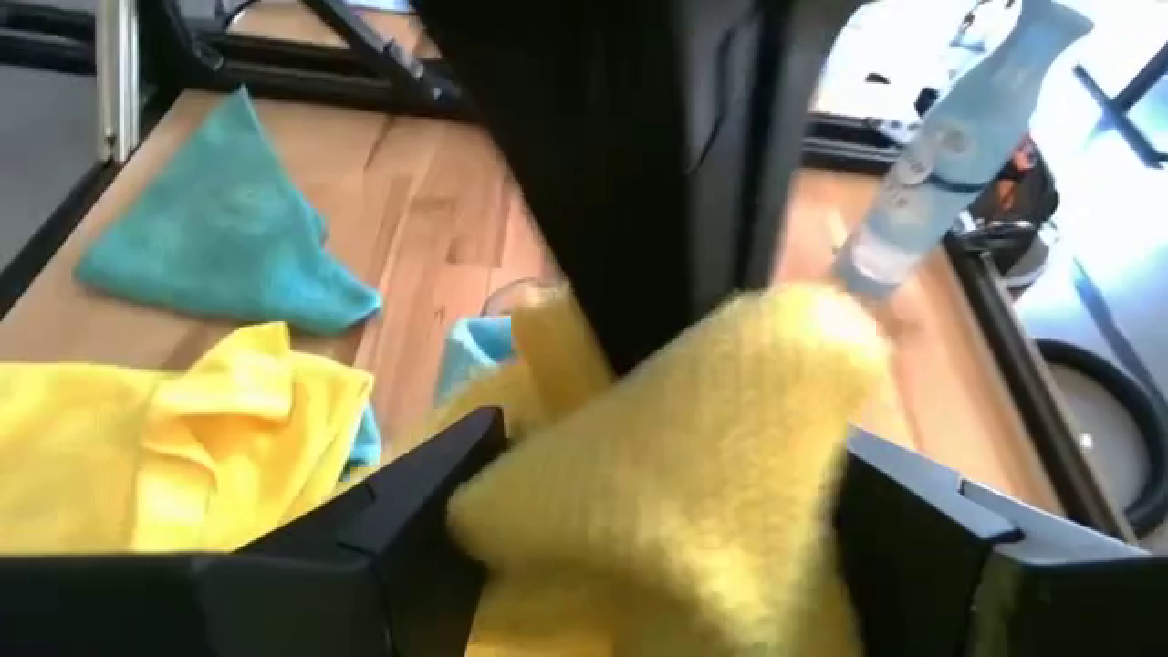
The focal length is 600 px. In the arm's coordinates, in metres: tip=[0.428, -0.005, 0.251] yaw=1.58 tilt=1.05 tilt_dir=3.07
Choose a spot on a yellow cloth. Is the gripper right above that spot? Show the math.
Yellow cloth: pixel (159, 462)
Spot straight below the gripper: (649, 431)
Gap right in the picture ≈ -0.208 m
Gap up in the picture ≈ 0.084 m (measured parallel to the ground, though from here the point appears below the landing spot)
Picture right, in the arm's axes = (cos(yaw), sin(yaw)) = (cos(1.58), sin(1.58)) = (-0.009, 1.000)
Picture up, in the arm's axes = (-sin(yaw), cos(yaw)) = (-1.000, -0.009)
Move = gap right * picture right + gap up * picture up = -0.208 * (-0.009, 1.000) + 0.084 * (-1.000, -0.009) = (-0.082, -0.209) m
Goal = tip + move = (0.428, -0.005) + (-0.082, -0.209) = (0.346, -0.214) m
Length of the move = sqrt((-0.082)^2 + (-0.209)^2) = 0.225 m
Lined up (within 0.02 m)? 0.225 >= 0.02, so no
